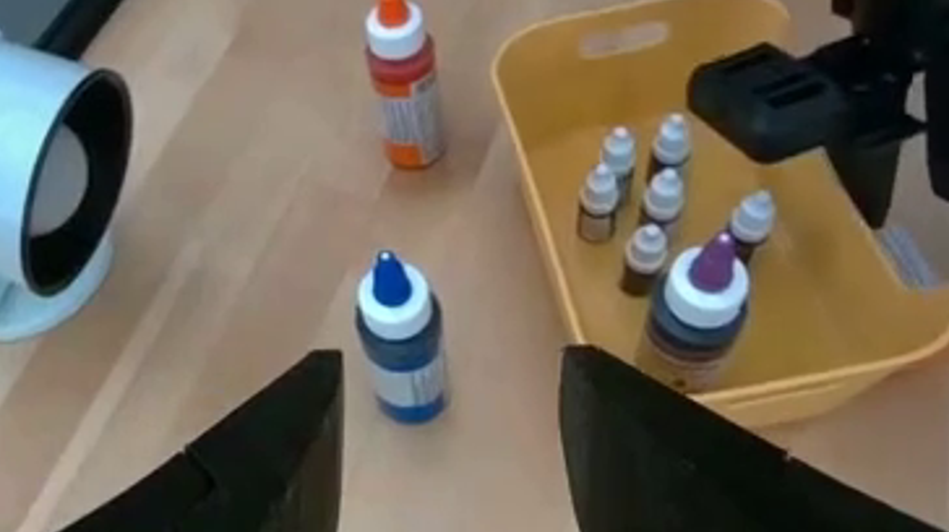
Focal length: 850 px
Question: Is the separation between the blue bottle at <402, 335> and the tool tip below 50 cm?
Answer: Yes

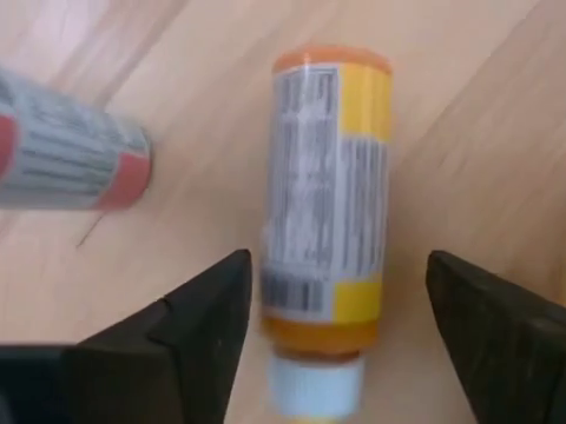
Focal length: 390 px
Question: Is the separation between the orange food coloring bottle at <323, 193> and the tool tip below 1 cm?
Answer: No

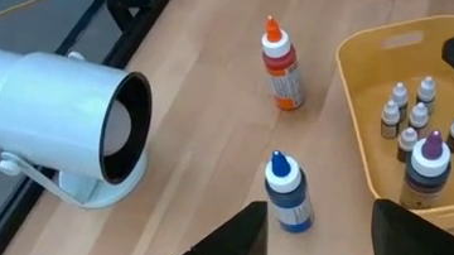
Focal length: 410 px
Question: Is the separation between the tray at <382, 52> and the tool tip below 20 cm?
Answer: No

